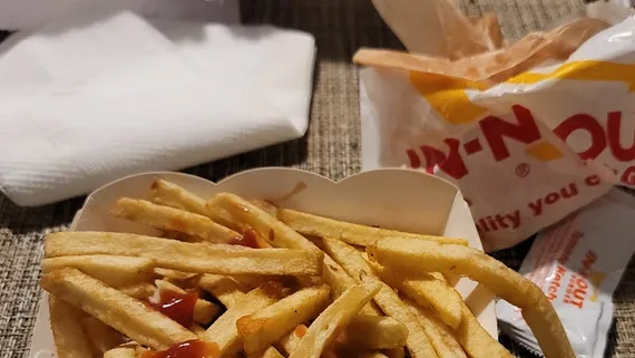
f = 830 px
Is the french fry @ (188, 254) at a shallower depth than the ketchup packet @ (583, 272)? yes
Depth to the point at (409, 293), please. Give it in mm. 262 mm
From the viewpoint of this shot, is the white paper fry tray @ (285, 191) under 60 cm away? yes
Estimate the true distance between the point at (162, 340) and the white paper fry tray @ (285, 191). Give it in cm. 7 cm
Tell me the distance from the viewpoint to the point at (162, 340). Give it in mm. 238 mm
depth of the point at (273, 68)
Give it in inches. 14 in
